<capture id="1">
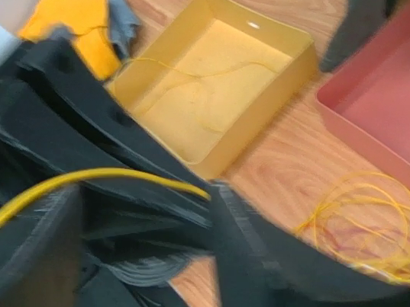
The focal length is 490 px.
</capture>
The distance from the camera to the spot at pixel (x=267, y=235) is 99 millimetres.
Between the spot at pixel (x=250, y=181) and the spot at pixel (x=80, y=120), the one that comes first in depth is the spot at pixel (x=80, y=120).
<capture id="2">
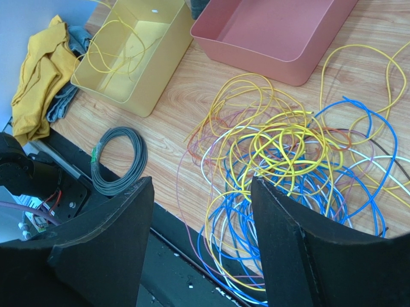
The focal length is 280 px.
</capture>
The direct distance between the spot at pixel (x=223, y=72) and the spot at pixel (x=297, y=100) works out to 132 millimetres.
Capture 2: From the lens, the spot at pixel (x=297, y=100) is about 365 millimetres away.
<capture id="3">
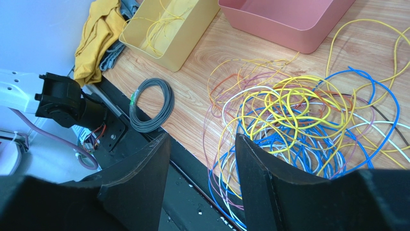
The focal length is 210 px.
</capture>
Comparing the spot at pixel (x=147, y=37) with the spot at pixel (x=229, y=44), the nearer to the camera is the spot at pixel (x=229, y=44).
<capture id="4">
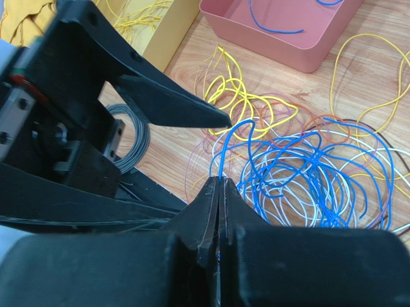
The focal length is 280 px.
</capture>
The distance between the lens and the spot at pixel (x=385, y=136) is 306 millimetres.
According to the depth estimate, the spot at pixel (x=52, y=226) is 129 millimetres from the camera.
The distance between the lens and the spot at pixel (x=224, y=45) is 426 millimetres.
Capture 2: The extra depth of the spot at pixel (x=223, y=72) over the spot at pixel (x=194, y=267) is 82 millimetres.
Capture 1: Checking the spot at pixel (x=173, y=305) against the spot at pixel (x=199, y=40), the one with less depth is the spot at pixel (x=173, y=305).
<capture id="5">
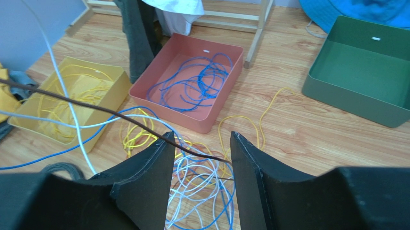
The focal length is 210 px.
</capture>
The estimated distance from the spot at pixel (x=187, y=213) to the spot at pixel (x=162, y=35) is 466 millimetres.
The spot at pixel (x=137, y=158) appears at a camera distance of 96 millimetres.
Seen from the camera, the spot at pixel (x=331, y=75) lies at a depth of 455 millimetres.
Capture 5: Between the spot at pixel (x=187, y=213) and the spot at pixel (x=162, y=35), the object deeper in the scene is the spot at pixel (x=162, y=35).
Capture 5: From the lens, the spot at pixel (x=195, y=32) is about 599 millimetres away.
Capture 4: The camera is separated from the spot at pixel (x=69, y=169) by 158 millimetres.
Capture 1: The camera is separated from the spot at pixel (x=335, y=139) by 561 millimetres.
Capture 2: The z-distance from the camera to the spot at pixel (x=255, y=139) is 361 millimetres.
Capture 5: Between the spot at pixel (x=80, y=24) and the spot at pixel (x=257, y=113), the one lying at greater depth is the spot at pixel (x=80, y=24).
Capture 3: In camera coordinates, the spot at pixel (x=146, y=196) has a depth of 90 millimetres.
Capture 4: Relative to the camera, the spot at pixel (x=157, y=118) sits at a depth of 219 millimetres.
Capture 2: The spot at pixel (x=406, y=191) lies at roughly 271 millimetres from the camera.
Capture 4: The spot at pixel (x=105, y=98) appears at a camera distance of 500 millimetres.
